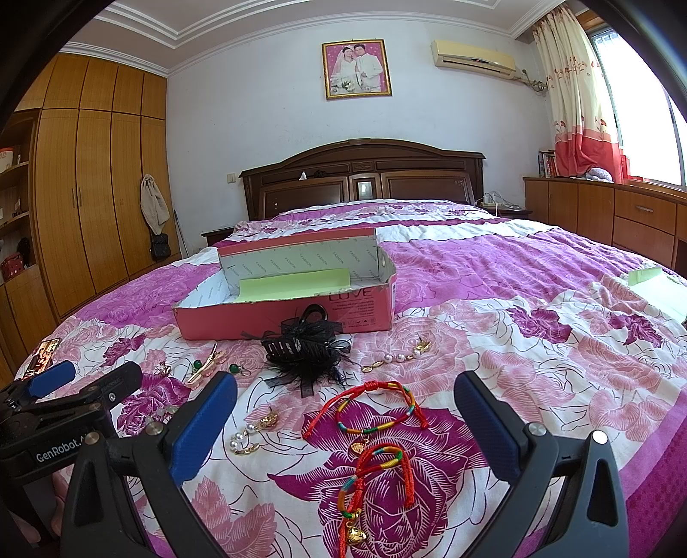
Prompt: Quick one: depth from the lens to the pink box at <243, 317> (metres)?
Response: 0.28

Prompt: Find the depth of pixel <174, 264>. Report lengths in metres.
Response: 0.78

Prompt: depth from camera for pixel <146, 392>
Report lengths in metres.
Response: 0.19

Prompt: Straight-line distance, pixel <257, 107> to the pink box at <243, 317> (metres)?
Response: 2.35

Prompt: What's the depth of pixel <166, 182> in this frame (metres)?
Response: 1.99

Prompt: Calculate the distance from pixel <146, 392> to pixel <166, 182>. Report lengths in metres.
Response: 2.68

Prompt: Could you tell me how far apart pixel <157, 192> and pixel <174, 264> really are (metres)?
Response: 1.76

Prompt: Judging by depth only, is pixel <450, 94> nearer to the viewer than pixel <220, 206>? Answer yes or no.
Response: Yes

